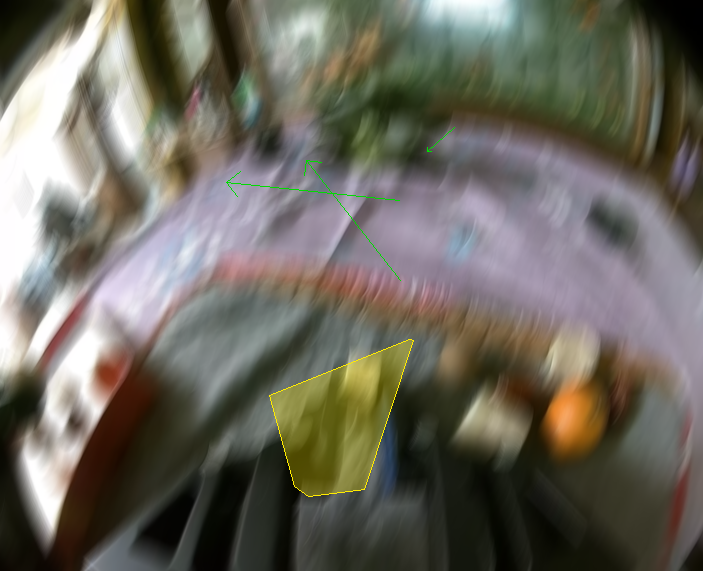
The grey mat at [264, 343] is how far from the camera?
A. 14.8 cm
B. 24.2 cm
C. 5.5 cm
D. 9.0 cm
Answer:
A
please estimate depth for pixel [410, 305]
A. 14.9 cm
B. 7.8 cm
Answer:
A
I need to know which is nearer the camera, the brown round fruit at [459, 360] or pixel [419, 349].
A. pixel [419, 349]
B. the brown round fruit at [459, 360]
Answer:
B
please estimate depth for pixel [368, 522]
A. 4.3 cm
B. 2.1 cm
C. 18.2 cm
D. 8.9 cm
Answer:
D
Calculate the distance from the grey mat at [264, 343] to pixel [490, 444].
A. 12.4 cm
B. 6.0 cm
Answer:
A
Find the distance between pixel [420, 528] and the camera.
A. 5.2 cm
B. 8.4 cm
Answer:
B
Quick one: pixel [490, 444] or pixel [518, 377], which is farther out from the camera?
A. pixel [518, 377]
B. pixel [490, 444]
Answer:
A
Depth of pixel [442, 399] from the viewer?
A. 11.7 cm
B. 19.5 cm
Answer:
A
